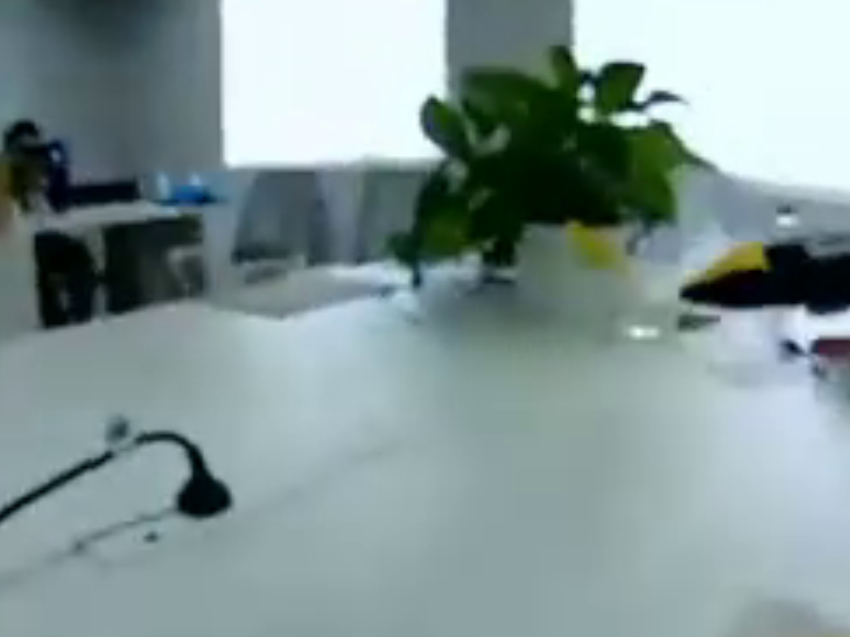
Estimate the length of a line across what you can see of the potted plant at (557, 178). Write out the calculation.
Physical size ≈ 36.1 cm
Opposite edges: (430, 142), (672, 211)
Size in the image = √((672 - 430)² + (211 - 142)²) = 252 px
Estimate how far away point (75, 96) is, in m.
4.587
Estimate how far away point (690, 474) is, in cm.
51.2
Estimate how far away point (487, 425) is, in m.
0.621
